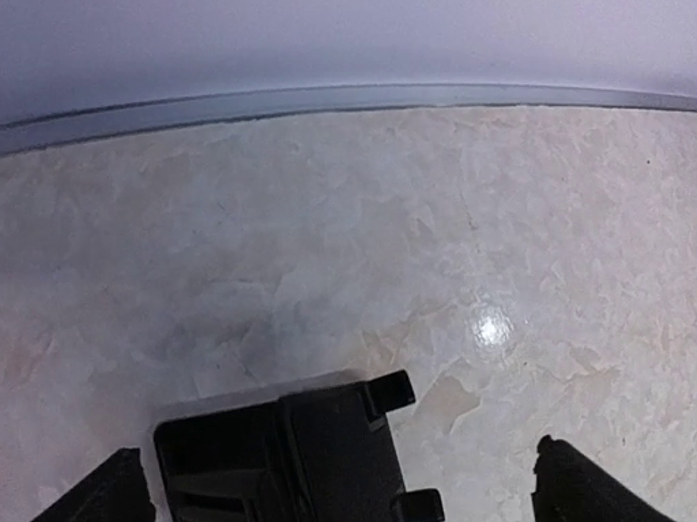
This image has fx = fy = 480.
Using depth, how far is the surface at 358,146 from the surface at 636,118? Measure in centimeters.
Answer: 32
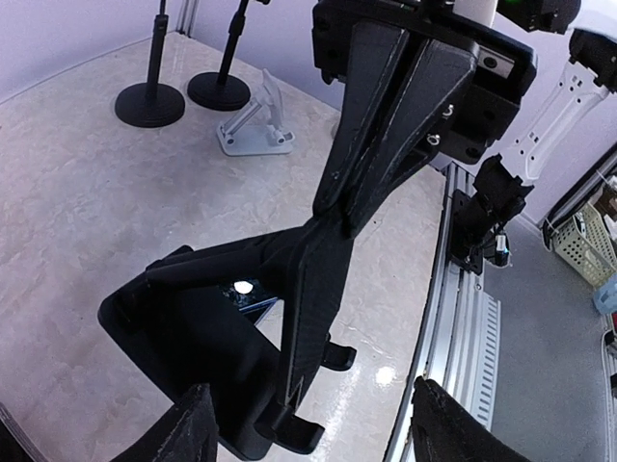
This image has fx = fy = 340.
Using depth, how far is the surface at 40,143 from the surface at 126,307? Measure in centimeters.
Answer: 37
